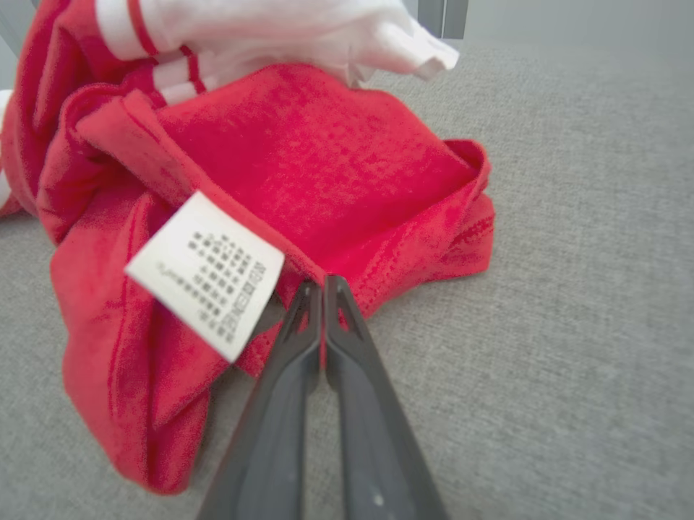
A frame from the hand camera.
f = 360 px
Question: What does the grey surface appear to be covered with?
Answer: Woven fabric

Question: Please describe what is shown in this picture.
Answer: A two-fingered gripper is positioned at the edge of a crumpled red garment with white parts, which lies on a grey surface.

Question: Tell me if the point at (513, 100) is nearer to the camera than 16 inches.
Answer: yes

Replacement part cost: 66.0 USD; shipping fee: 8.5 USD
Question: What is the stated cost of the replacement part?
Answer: The replacement part costs 66.0 USD.

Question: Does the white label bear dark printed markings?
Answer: Yes, the white label bears dark printed markings.

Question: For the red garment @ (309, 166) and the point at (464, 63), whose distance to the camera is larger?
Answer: the point at (464, 63)

